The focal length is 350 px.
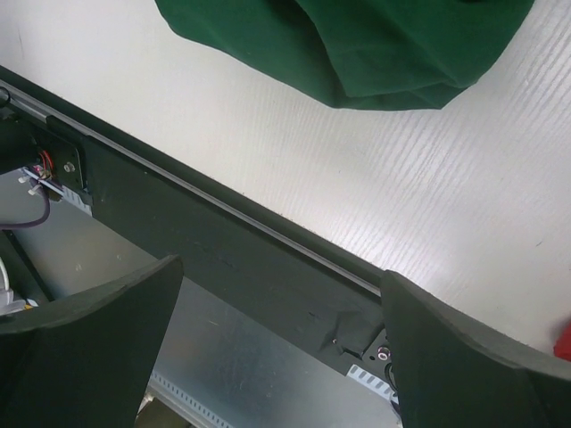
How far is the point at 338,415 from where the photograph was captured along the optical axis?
47.7cm

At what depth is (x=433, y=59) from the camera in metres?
0.179

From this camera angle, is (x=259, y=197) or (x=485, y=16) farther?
(x=259, y=197)

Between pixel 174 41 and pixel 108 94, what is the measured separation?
0.111m

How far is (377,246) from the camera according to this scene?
0.306 metres

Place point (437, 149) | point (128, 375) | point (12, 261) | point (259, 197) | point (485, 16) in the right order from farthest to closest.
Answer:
point (12, 261) > point (259, 197) > point (437, 149) > point (485, 16) > point (128, 375)

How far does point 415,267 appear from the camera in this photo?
0.302 meters

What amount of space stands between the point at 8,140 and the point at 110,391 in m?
0.429

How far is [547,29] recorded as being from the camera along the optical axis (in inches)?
7.25

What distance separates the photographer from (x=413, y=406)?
0.107 m

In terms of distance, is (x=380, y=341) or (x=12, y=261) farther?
(x=12, y=261)

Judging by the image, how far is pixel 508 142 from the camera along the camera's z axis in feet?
0.720

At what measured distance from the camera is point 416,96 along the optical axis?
21.7cm

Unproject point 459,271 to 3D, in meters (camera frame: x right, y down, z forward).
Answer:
(0.142, 0.043, 0.285)

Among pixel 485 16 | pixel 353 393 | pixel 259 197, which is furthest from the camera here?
pixel 353 393

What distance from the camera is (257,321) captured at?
0.439 metres

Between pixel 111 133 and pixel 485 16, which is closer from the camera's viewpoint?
pixel 485 16

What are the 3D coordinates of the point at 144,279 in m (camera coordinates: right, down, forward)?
(-0.045, 0.019, 0.109)

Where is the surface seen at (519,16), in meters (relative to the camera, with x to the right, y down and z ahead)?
(0.112, -0.097, 0.165)

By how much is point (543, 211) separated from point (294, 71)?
190mm

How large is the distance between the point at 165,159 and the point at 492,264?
0.317 metres

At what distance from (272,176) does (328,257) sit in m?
0.095

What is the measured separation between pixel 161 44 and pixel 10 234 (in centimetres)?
52.0
